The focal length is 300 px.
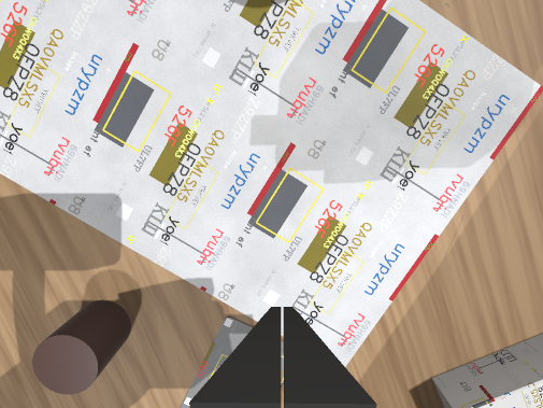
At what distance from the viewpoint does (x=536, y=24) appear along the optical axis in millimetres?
161

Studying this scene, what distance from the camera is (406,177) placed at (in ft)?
0.581

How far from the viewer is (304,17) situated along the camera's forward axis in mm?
162

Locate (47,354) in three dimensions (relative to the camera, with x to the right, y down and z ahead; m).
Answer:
(-0.115, 0.078, 0.161)

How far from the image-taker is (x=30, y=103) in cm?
17.3

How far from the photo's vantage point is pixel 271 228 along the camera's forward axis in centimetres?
18.4

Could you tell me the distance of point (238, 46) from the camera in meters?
0.165

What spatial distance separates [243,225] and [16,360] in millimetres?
174

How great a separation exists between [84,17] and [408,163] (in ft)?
0.662

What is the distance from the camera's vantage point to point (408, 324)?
0.639 feet

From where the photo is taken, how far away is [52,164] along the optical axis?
17.9 centimetres

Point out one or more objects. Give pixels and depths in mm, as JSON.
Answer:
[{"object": "box", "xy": [536, 382], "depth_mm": 170}, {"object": "cylinder", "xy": [82, 348], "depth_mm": 160}]

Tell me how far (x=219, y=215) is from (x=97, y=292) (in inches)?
3.65

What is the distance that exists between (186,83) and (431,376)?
241 millimetres

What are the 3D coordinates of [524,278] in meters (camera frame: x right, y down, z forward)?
(0.159, 0.046, 0.188)
